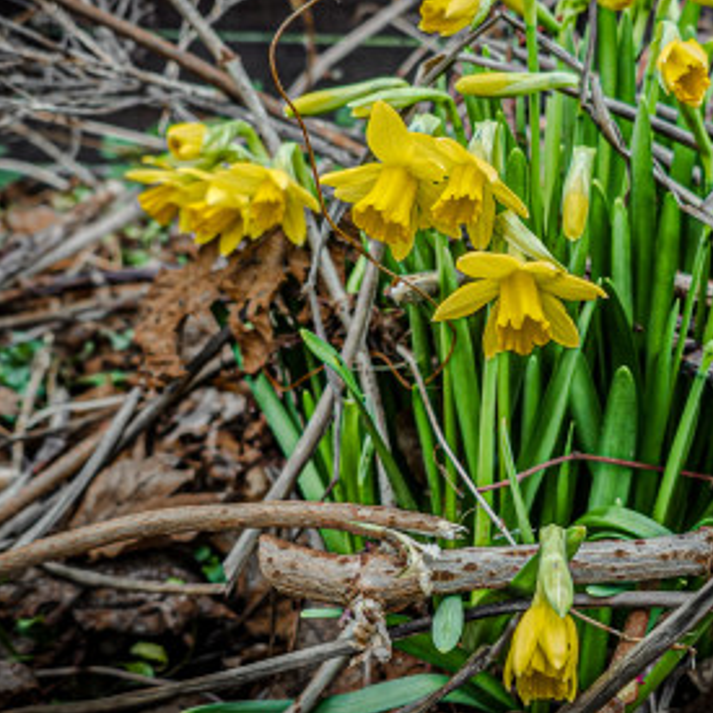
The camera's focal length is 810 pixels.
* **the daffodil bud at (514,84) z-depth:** 29 centimetres
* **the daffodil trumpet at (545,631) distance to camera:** 24 centimetres
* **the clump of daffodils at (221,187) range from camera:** 34 centimetres
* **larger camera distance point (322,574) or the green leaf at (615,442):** The green leaf at (615,442)
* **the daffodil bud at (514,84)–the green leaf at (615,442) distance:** 14 centimetres
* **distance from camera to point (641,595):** 28 centimetres
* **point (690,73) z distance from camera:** 30 centimetres
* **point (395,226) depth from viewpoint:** 29 centimetres
